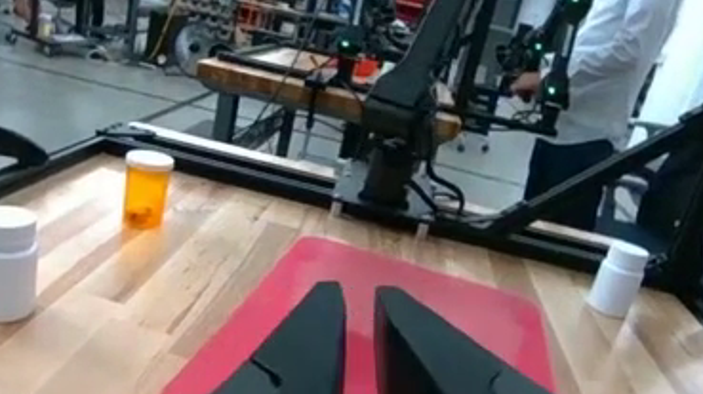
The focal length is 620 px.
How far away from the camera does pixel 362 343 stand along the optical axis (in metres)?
0.472

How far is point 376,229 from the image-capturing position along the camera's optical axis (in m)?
0.729

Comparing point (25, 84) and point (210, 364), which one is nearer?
point (210, 364)

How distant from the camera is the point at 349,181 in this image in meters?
0.790

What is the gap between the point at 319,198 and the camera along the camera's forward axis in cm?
76.0

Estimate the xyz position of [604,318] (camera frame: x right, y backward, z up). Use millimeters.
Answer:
(251, -628, -122)

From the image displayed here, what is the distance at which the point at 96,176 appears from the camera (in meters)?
0.687

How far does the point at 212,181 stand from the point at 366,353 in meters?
0.377

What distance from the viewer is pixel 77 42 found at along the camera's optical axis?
4.509 m

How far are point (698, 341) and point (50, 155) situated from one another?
700mm

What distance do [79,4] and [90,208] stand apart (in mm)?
4500

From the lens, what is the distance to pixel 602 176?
2.367 feet

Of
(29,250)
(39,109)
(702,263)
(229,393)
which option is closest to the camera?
(229,393)

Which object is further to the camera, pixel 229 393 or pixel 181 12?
pixel 181 12

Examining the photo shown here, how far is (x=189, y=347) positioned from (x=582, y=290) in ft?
1.483

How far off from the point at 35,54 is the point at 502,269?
474.8 centimetres

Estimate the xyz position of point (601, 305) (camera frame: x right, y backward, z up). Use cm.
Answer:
(25.3, -64.3, -11.1)

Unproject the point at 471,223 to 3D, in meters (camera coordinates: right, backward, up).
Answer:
(0.142, -0.751, -0.032)

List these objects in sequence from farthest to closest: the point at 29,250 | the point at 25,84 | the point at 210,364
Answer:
1. the point at 25,84
2. the point at 29,250
3. the point at 210,364

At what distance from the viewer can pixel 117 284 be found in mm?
477

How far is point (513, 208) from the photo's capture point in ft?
2.467

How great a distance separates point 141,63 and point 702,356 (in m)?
4.553

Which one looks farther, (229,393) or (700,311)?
(700,311)
